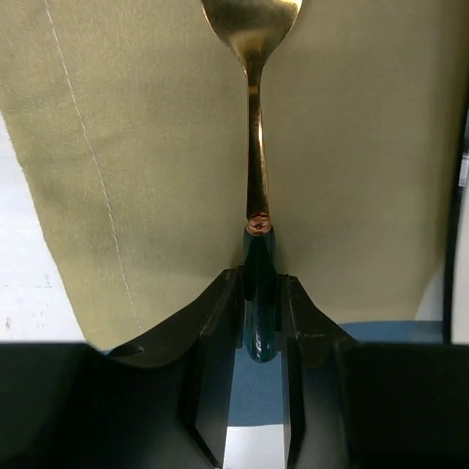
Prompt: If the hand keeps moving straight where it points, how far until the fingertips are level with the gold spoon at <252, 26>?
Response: 18mm ahead.

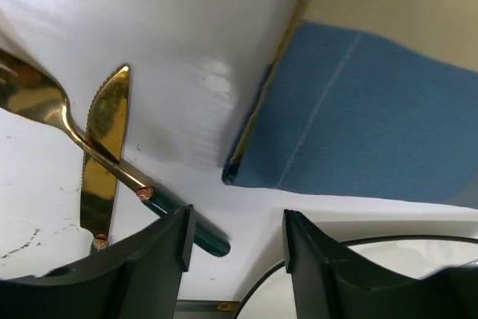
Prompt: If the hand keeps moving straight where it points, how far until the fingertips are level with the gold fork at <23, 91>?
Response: 14mm ahead.

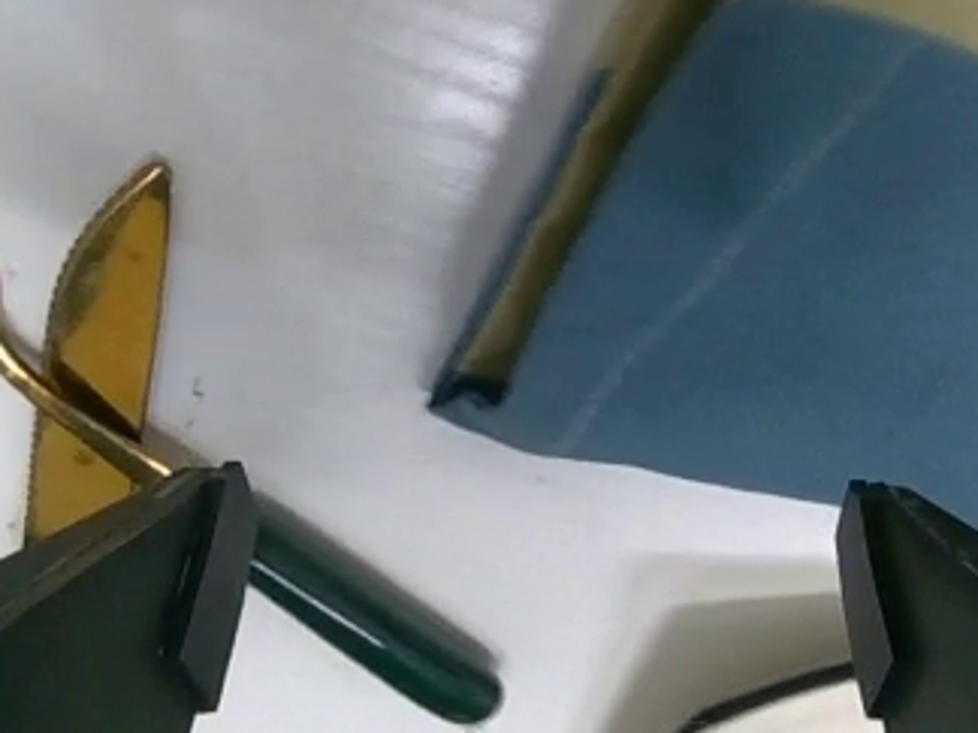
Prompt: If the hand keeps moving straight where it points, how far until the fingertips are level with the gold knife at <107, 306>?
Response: 28mm ahead.

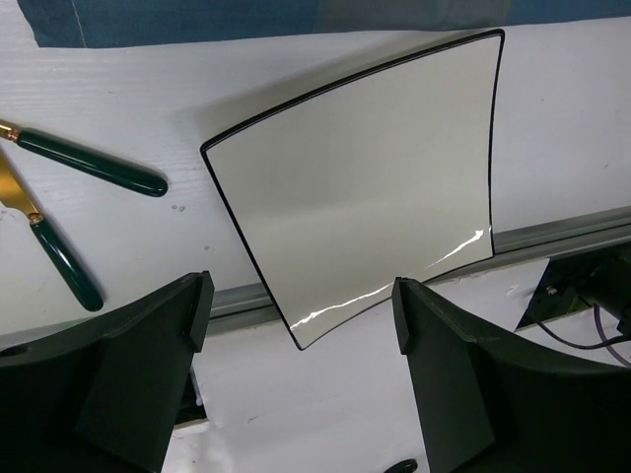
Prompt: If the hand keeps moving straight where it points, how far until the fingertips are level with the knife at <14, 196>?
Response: 83mm ahead.

